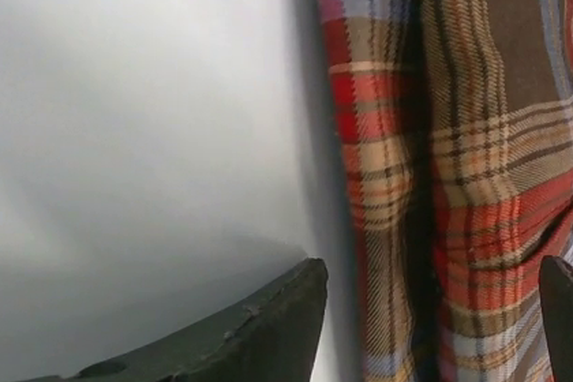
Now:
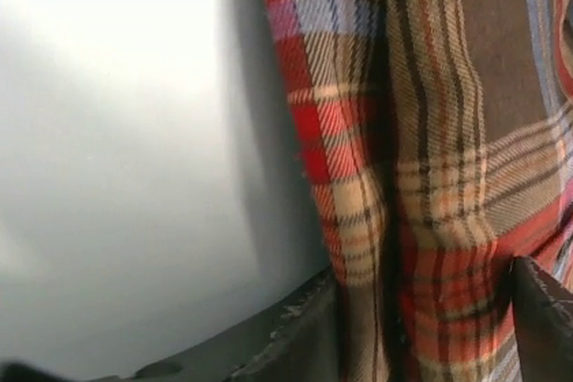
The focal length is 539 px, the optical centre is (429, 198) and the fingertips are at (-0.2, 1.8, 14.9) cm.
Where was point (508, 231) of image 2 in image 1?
[528, 190]
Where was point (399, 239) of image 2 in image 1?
[432, 199]
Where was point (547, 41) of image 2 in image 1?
[558, 34]
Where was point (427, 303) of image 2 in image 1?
[459, 255]
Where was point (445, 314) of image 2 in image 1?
[474, 264]
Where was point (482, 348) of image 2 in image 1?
[507, 298]
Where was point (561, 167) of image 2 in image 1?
out of view
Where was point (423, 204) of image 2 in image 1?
[454, 165]
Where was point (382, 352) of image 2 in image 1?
[401, 297]
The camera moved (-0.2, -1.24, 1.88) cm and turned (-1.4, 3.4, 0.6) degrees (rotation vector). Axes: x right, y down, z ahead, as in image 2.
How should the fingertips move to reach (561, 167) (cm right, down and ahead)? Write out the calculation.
Match in image 1: out of view, so can't triangulate
Estimated depth ≈ 18.5 cm
Right of the camera = (x - centre x) × depth / focal length = (561 - 429) × 18.5 / 539 = 4.5 cm
Down from the camera = (y - centre y) × depth / focal length = (167 - 198) × 18.5 / 539 = -1.1 cm
From the fingertips = (right, down, depth) - fingertips = (4.5, -1.1, 18.5) - (-0.2, 1.8, 14.9) = (4.7, -2.9, 3.6) cm
Between the fingers? no
